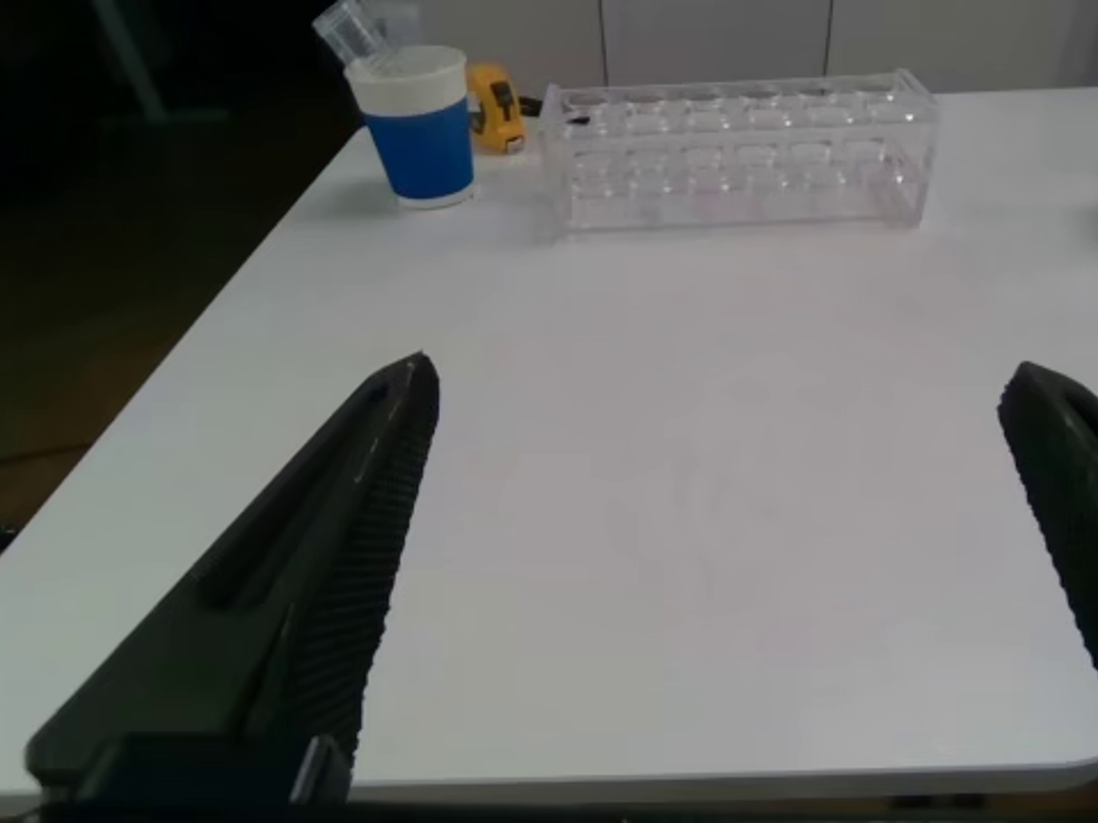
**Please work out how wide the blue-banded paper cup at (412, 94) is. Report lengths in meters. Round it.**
0.06 m

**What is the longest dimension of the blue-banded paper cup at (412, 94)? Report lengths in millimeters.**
106 mm

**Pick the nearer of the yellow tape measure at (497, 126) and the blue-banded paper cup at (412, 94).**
The blue-banded paper cup

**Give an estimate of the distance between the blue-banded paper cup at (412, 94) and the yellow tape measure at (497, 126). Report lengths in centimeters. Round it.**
12 cm

